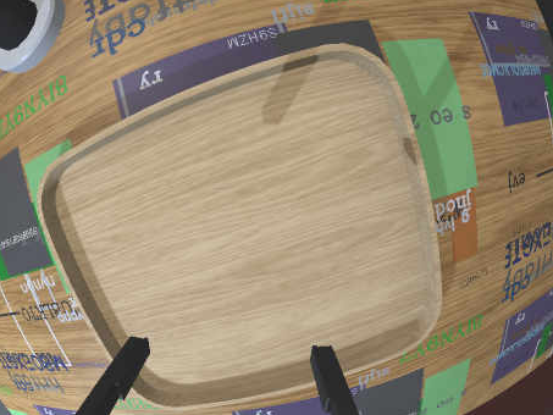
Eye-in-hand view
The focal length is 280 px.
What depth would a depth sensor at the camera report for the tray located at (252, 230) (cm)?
19.8 cm.
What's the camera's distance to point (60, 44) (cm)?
16.6 cm.
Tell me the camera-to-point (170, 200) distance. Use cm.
19.1 cm.
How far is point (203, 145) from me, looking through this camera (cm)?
18.7 cm.
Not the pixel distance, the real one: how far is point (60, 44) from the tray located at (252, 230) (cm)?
23.5 cm.
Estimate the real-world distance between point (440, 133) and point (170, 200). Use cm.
21.5 cm.
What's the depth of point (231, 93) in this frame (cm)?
18.2 cm.
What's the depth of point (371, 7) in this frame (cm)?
17.9 cm.
